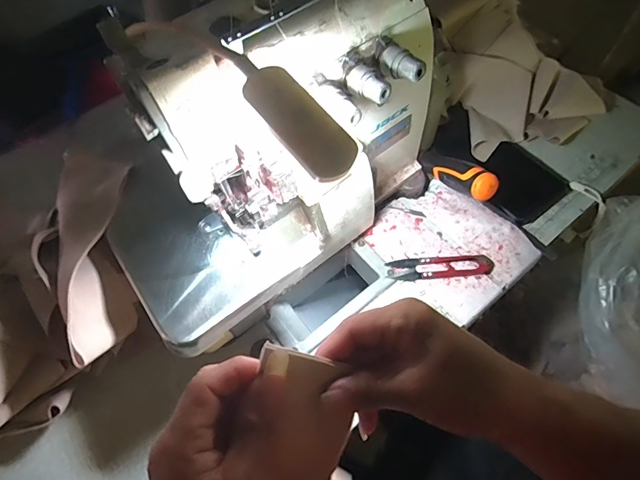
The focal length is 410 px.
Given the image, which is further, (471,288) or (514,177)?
(514,177)

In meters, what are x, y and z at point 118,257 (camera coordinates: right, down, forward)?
(-0.166, 0.014, 0.333)

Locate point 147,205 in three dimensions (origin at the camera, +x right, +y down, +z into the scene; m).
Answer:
(-0.149, -0.030, 0.346)

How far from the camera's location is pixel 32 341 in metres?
0.344

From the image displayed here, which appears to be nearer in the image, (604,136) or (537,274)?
(604,136)

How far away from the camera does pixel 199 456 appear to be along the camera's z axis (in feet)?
0.602

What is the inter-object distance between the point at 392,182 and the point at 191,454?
0.350m

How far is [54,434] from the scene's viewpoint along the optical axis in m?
0.363

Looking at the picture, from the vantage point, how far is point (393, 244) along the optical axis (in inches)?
17.12

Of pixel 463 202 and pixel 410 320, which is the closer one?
pixel 410 320

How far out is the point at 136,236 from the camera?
338mm

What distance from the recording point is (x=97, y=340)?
0.320 meters

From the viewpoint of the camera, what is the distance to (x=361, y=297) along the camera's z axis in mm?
424

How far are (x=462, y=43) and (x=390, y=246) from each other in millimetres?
257

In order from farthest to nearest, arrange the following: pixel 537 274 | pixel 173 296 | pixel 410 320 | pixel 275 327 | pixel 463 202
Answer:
pixel 537 274 → pixel 463 202 → pixel 275 327 → pixel 173 296 → pixel 410 320

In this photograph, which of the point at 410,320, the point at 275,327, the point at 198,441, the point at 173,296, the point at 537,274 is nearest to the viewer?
the point at 198,441

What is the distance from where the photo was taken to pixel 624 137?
0.483m

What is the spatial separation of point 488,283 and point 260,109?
0.303 meters

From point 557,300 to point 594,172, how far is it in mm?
168

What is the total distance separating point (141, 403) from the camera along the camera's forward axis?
1.251ft

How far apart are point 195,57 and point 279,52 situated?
6.1 centimetres

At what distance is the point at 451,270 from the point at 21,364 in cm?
39.7

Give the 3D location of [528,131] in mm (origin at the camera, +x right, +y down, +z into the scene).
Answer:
(252, -132, 489)
